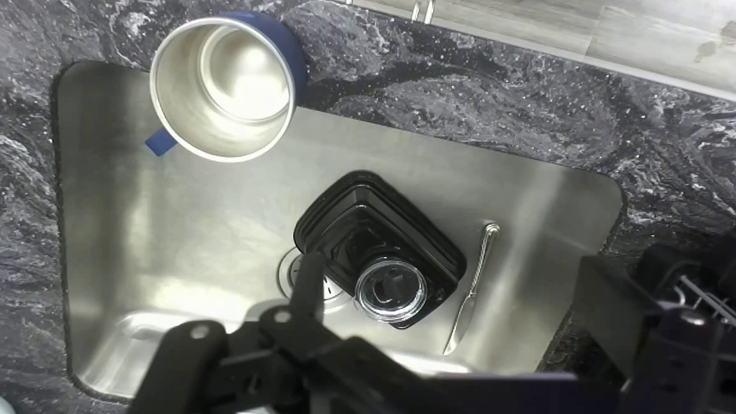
> What's the range from the camera to the cup @ (227, 92)?
Options: 62.7 cm | 21.8 cm | 37.0 cm | 106.4 cm
37.0 cm
> What's the range from the camera to the knife @ (477, 283)?
Options: 63.4 cm | 41.5 cm | 27.2 cm | 96.8 cm
63.4 cm
> What's the range from the camera to the black container @ (379, 232)?
Options: 31.3 cm | 55.8 cm
55.8 cm
> What's the range from the camera to point (280, 232)?
Options: 113.6 cm | 212.7 cm | 60.7 cm | 398.3 cm
60.7 cm
